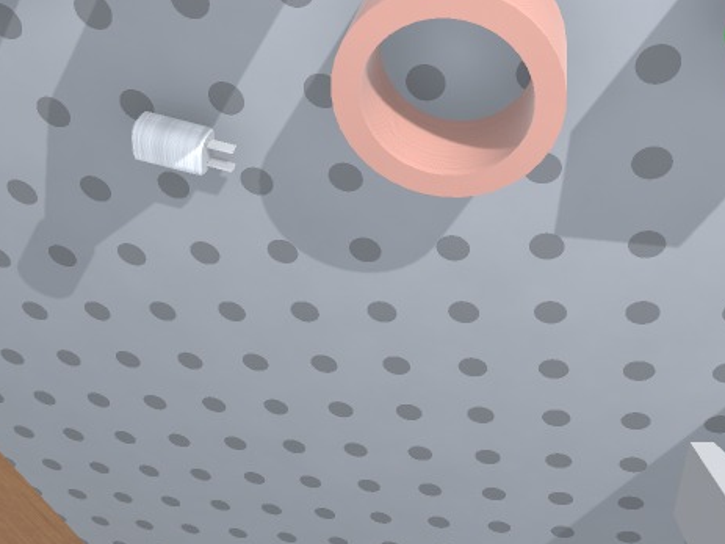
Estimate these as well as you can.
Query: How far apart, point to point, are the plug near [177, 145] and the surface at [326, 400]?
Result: approximately 25.1 cm
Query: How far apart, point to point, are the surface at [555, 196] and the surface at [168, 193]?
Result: approximately 23.2 cm
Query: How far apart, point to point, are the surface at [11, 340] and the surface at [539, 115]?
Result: approximately 47.8 cm
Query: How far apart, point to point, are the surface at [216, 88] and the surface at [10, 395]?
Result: approximately 41.5 cm
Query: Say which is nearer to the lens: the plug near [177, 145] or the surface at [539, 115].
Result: the surface at [539, 115]
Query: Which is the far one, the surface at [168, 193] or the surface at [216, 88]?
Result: the surface at [168, 193]
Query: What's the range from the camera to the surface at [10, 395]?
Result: approximately 65.1 cm
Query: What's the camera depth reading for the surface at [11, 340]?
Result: approximately 58.9 cm
